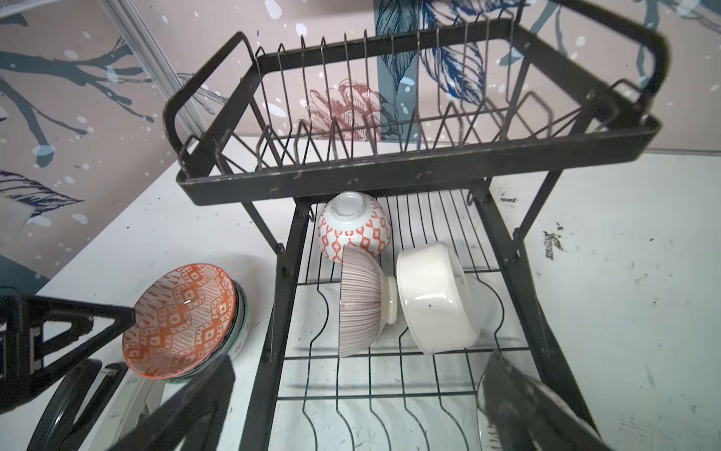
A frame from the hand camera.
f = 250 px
Q: gripper to the darker bowl seen at column 239, row 312: go left or go right?
A: left
Q: How much further along its pointing direction must the tool tip go to reach the level of the lattice bowl seen at column 353, row 226 (m)? A rough figure will do. Digits only.
A: 0.24
Q: How close are the fingertips to the striped bowl seen at column 361, row 309, distance-wise (m)? A rough figure will do. Digits only.
A: 0.15
Q: Is the darker bowl seen at column 239, row 312 beyond where the jaws end up after a 0.2 m advance along their pointing direction? Yes or no?
A: No.
